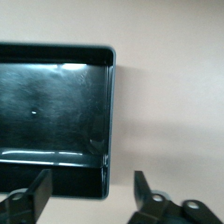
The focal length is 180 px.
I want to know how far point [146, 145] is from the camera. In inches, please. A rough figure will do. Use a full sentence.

The camera is separated from point [146, 145] by 15 inches.

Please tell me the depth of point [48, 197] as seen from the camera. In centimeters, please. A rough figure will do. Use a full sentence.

Point [48, 197] sits 14 centimeters from the camera.

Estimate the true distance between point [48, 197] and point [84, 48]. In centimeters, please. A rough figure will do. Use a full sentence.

The 3D distance between point [48, 197] and point [84, 48] comes to 21 centimeters.

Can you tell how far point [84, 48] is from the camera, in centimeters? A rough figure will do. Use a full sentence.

Point [84, 48] lies at roughly 27 centimeters from the camera.

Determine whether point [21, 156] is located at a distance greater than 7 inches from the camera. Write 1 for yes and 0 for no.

1

